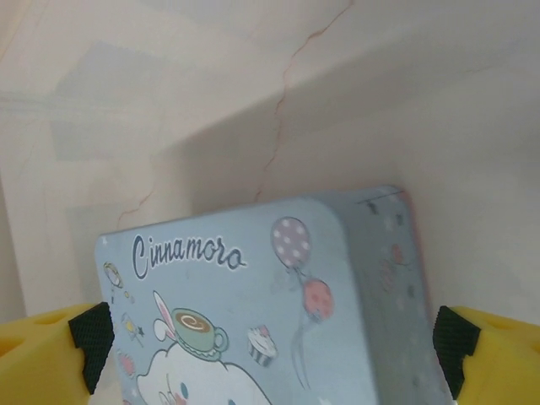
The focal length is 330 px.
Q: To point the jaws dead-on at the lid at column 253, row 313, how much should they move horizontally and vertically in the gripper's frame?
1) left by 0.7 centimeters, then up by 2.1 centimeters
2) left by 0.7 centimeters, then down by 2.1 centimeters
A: 2)
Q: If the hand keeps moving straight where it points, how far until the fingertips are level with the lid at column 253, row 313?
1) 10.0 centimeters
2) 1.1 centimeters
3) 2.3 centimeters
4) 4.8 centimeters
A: 3)
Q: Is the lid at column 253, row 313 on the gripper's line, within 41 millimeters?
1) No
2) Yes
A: 2)
